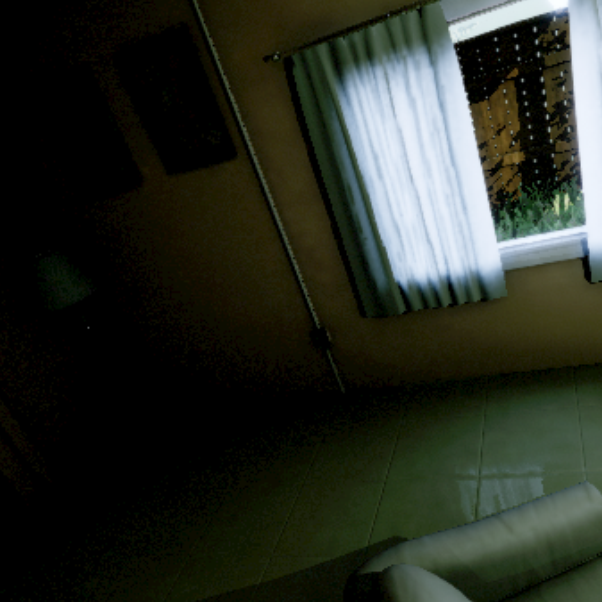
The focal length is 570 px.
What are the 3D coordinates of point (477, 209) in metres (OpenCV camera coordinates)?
(0.95, -0.48, 3.02)

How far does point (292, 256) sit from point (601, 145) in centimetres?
178

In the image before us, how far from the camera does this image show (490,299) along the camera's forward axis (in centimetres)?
322

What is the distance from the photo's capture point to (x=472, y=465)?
2871 millimetres

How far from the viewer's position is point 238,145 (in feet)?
11.1

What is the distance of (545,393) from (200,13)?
2762 mm

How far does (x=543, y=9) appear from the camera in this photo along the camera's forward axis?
4729 cm

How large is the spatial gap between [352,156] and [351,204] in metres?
0.27

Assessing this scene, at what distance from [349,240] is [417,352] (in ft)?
2.85

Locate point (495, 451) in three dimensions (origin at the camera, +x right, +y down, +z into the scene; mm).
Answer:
(1036, 797, 2903)

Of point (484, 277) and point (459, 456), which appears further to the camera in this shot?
point (484, 277)

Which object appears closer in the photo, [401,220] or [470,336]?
[401,220]

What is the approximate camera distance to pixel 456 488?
277 centimetres

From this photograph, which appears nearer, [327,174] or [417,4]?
[417,4]

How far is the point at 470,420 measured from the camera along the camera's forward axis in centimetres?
319

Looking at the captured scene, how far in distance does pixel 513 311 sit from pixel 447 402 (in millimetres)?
677

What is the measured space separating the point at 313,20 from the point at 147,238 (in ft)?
5.70

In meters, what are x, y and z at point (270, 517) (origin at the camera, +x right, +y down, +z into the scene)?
(-0.16, 1.19, 3.07)

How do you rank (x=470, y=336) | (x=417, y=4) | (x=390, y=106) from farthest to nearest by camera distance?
(x=470, y=336)
(x=390, y=106)
(x=417, y=4)

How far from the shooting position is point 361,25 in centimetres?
279

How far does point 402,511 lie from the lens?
276 cm

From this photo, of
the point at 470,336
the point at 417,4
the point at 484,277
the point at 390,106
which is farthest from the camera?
the point at 470,336

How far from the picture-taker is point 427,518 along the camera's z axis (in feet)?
8.72
